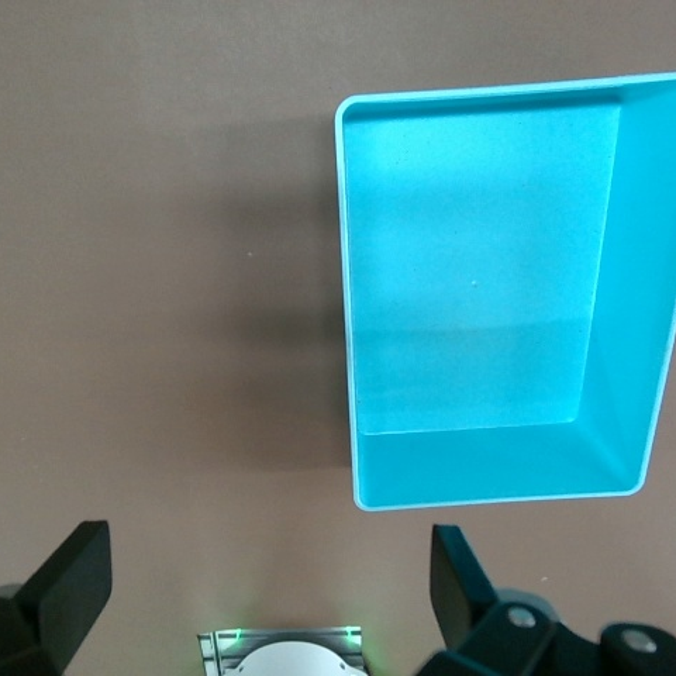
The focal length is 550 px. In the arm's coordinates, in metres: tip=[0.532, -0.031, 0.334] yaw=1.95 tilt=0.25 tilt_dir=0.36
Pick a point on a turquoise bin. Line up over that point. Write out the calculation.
Turquoise bin: pixel (520, 218)
Spot straight below the gripper: (297, 270)
Error right in the image ≈ 0.190 m
Error up in the image ≈ 0.044 m
Image right, in the arm's axes = (cos(yaw), sin(yaw)) = (cos(1.95), sin(1.95)) = (-0.370, 0.929)
Image up, in the arm's axes = (-sin(yaw), cos(yaw)) = (-0.929, -0.370)
Move = error right · image right + error up · image up = 0.190 · (-0.370, 0.929) + 0.044 · (-0.929, -0.370) = (-0.111, 0.160) m
New position = tip + move = (0.532, -0.031) + (-0.111, 0.160) = (0.421, 0.129) m
Length of the move = √((-0.111)² + 0.160²) = 0.195 m
Lined up already (within 0.02 m)? 0.195 ≥ 0.02, so no
